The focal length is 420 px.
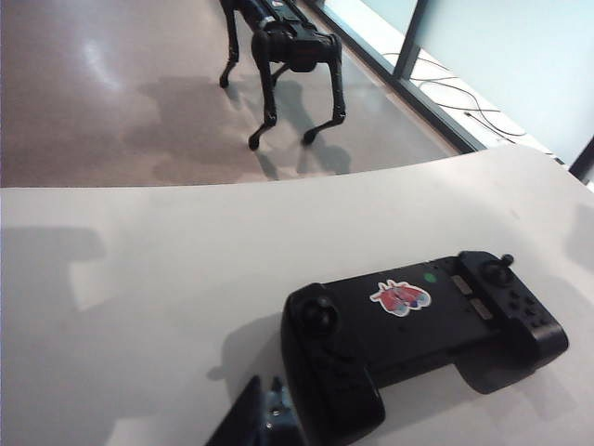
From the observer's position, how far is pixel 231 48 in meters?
1.719

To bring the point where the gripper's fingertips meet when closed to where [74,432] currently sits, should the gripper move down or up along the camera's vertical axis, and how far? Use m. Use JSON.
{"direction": "down", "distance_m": 0.089}

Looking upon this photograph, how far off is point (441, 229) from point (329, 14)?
7.846 ft

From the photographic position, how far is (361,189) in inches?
19.62

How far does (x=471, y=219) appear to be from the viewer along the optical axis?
1.641 ft

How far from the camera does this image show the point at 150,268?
35.1cm

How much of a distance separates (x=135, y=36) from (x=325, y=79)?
92.9 centimetres

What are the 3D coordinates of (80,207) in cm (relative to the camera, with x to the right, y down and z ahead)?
(-20.2, -1.5, 38.1)

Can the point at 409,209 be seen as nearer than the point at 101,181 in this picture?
Yes

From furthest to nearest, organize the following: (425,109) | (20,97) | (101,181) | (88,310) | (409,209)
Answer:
1. (425,109)
2. (20,97)
3. (101,181)
4. (409,209)
5. (88,310)

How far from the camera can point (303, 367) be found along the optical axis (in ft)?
0.937

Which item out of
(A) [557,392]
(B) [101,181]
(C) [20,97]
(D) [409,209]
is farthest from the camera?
(C) [20,97]

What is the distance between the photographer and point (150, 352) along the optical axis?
0.991ft

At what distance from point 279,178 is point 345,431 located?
1.274 metres

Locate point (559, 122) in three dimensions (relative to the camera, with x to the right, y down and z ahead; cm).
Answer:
(88.0, -35.3, 146.4)

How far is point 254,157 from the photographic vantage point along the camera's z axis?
5.098 ft

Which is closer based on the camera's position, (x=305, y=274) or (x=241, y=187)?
(x=305, y=274)

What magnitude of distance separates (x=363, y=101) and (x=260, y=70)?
79.6 centimetres

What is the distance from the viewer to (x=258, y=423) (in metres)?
0.084

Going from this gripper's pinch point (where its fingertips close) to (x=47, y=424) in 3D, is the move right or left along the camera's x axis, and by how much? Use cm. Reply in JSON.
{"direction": "left", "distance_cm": 14.7}

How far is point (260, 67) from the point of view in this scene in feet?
4.392

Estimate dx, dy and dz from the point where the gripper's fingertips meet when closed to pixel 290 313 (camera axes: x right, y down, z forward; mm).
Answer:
(-1, 27, 212)

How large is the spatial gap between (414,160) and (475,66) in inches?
17.37

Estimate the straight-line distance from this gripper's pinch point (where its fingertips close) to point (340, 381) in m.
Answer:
0.193

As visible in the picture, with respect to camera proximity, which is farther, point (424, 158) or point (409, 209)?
point (424, 158)

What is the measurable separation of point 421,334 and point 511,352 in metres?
0.091

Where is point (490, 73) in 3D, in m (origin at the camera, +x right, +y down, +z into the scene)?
(0.725, -0.587, 1.654)
